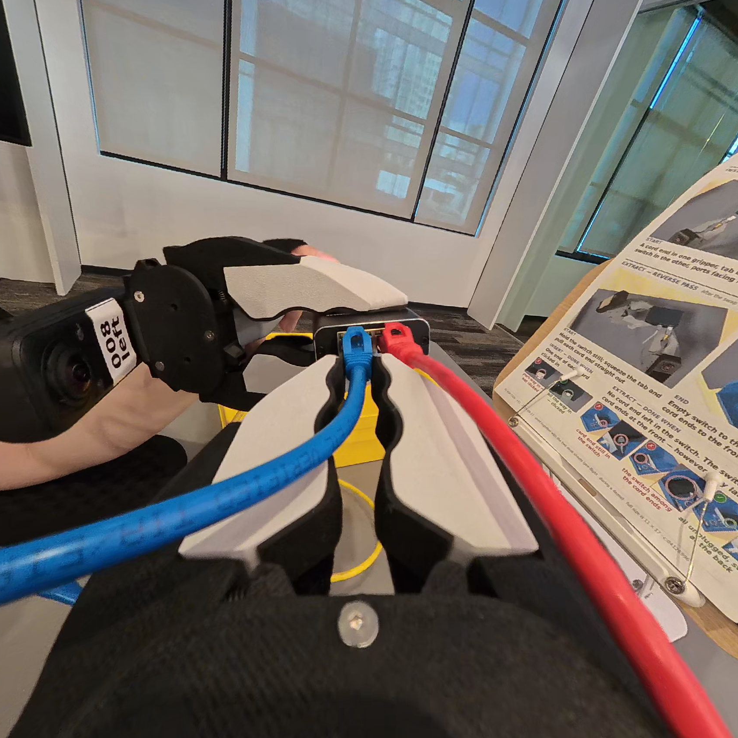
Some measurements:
The picture puts the switch at pixel x=371, y=333 at a depth of 0.16 metres.
The actual distance between pixel x=652, y=47 and the switch at pixel x=371, y=333 is close to 3.91 metres.
Seen from the camera, pixel x=652, y=47 lies at a depth of 2.62 metres.
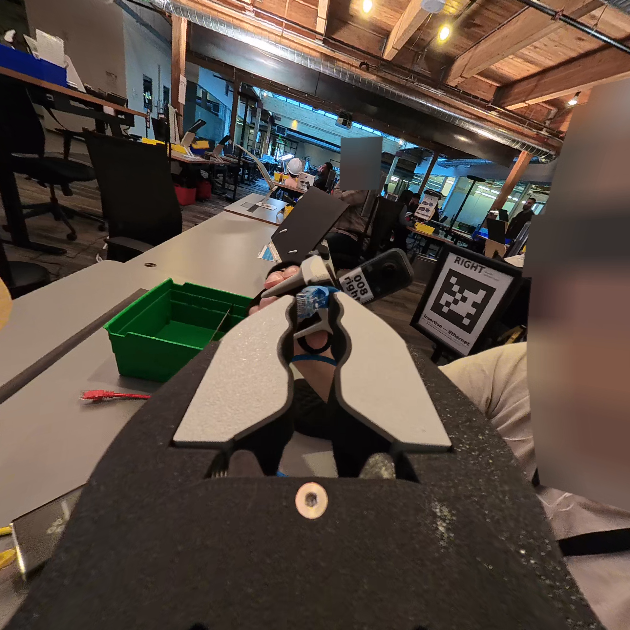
The picture puts the grey table at pixel x=51, y=443 at a depth of 0.34 metres.
The actual distance between pixel x=458, y=117 and pixel x=387, y=219 is close to 4.32 metres.
Seen from the camera, pixel x=199, y=275 lies at a depth of 0.91 metres.
